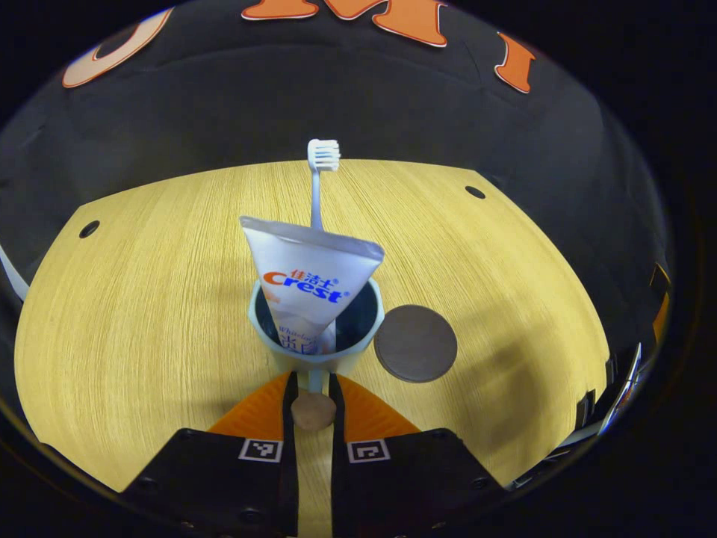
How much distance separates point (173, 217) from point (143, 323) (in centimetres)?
22.5

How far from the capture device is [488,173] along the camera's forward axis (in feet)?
2.137

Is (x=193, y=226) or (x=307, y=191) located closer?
(x=193, y=226)

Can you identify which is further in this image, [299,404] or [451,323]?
[451,323]

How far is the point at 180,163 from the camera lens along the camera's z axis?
0.336m

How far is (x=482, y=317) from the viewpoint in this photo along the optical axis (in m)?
0.274

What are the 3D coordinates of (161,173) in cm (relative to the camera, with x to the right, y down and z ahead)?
(-40.0, -23.8, 33.1)

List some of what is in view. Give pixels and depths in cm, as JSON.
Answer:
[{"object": "wooden desktop", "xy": [134, 299], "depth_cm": 19.2}, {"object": "pale blue-green cup", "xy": [287, 354], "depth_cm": 11.8}, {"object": "white toothbrush", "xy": [323, 154], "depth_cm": 13.0}, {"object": "white toothpaste tube", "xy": [313, 273], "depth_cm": 9.0}, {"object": "dark round coaster", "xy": [415, 344], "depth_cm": 23.2}]

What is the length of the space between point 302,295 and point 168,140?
1.568ft

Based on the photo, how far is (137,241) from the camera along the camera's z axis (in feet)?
0.823

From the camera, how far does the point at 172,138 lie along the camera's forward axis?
27.8 centimetres

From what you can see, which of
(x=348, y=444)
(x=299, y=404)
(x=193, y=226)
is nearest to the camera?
(x=348, y=444)

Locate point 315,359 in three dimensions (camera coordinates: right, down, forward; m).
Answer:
(-0.022, 0.056, 0.120)

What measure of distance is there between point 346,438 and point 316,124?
0.516 m

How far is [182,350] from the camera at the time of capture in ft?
0.577

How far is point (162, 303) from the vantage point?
0.202 m

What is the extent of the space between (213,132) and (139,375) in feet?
1.524

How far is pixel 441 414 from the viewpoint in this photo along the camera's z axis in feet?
0.608
